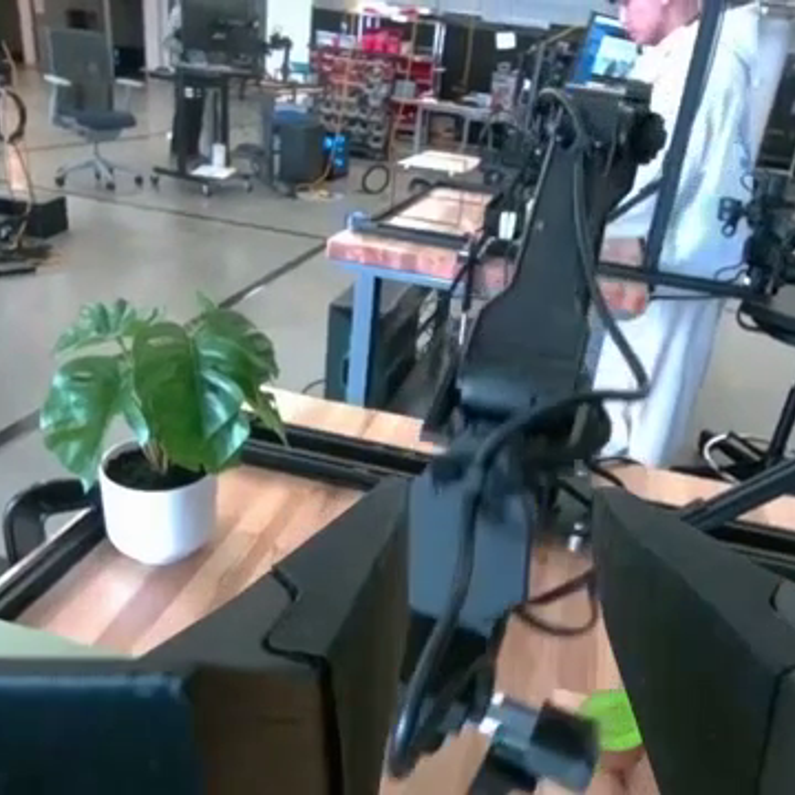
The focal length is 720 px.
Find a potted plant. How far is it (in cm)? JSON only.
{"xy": [164, 374], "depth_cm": 50.1}
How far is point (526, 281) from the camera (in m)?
0.396
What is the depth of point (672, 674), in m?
0.078
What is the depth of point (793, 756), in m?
0.057
